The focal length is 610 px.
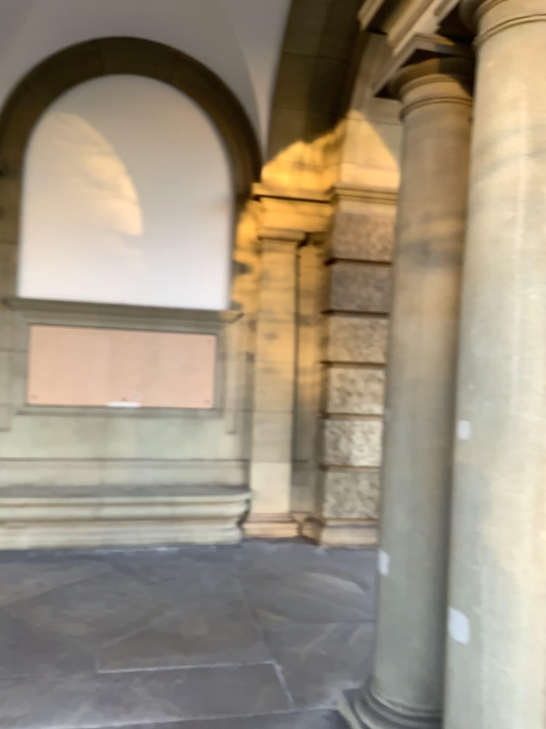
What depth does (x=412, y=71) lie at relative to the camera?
2.82 metres

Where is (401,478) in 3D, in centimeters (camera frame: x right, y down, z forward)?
(57, 54, 273)

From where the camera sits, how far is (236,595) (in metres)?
4.45

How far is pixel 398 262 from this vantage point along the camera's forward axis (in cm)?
282

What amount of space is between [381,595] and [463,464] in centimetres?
96

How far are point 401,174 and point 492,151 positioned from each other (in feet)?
2.61

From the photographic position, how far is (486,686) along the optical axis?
203 centimetres

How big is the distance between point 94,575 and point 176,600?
85 centimetres

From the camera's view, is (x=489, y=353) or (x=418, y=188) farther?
(x=418, y=188)

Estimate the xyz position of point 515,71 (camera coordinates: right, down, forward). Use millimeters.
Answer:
(829, -973, 2094)

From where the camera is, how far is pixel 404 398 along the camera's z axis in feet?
9.00

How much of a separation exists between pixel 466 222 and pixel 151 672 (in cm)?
279

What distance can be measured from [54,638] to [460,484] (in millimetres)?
2779

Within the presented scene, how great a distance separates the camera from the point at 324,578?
4.93 metres

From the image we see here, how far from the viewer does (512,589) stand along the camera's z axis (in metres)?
2.01

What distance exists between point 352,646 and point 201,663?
0.92m

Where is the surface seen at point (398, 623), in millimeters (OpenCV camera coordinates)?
(557, 1177, 2707)

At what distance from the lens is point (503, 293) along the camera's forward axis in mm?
2051

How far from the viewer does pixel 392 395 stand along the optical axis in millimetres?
2789
